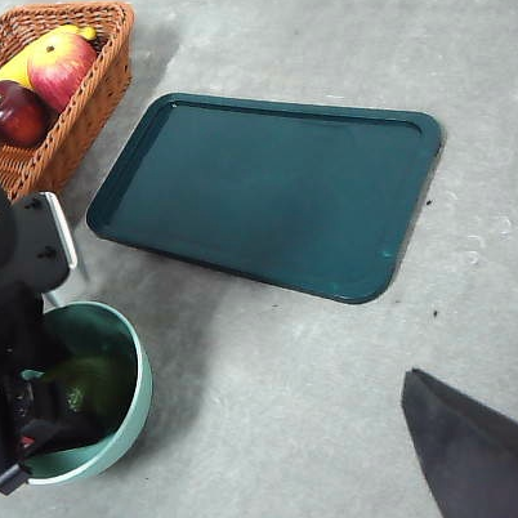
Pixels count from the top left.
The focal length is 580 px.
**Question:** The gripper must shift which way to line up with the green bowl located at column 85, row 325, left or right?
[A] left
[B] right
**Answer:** [A]

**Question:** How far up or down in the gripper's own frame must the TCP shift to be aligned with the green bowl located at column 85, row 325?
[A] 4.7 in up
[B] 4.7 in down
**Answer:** [B]

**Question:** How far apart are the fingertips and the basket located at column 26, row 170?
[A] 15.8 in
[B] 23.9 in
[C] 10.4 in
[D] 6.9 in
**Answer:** [A]

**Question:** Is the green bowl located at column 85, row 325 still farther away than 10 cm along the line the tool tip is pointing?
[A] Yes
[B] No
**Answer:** [A]

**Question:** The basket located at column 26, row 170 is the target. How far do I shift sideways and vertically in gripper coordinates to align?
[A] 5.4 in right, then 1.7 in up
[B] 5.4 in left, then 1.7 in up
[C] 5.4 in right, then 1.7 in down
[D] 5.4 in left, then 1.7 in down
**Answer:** [D]

